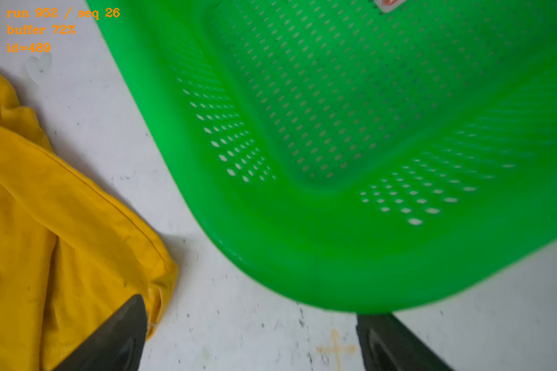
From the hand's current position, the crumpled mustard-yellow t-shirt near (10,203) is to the left.
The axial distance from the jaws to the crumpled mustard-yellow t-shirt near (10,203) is 5.2 inches.
